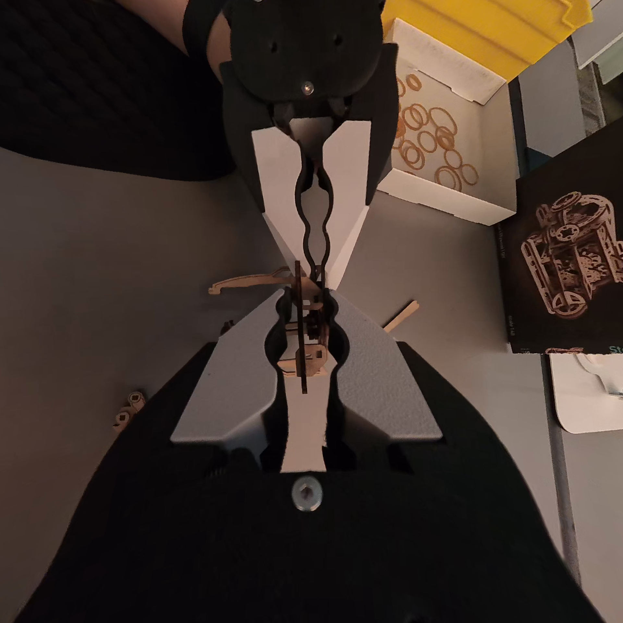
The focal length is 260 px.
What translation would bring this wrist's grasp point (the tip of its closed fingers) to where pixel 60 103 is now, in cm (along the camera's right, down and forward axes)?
(-16.7, -12.6, 2.2)

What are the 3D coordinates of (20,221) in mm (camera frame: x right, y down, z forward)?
(-192, -60, 173)

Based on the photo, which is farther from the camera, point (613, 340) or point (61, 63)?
point (613, 340)

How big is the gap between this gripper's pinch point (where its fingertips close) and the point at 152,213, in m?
0.144

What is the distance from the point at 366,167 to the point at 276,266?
11.3cm

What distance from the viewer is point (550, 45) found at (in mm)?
296

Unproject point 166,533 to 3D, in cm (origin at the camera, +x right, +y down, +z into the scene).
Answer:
(-2.5, 3.8, 4.5)

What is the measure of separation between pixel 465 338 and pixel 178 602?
31.3cm

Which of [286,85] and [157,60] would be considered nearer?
[286,85]

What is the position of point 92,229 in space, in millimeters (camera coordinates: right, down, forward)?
(-156, -58, 186)

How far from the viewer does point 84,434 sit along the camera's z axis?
0.549 feet

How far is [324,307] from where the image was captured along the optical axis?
137 millimetres

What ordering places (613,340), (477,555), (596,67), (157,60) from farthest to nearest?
(596,67)
(613,340)
(157,60)
(477,555)

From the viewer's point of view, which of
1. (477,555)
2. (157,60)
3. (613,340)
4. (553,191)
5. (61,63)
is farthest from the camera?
(553,191)

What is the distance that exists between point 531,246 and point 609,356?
0.727 feet

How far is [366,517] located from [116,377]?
193 millimetres

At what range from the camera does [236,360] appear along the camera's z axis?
8.7cm

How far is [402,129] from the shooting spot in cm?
30.1

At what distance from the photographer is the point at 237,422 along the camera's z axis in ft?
0.219

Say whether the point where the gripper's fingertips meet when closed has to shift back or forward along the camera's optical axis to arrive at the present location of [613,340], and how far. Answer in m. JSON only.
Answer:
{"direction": "forward", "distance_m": 0.070}

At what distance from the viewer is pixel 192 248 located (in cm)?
20.7

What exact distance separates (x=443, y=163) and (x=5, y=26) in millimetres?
388

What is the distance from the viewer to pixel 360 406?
0.233 ft

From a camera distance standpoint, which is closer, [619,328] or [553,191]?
[619,328]

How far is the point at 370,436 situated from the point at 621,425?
505 mm

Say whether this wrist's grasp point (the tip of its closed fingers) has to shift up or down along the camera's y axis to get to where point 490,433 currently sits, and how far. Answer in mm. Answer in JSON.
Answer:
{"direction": "down", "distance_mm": 43}

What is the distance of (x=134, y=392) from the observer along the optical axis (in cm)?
17.0
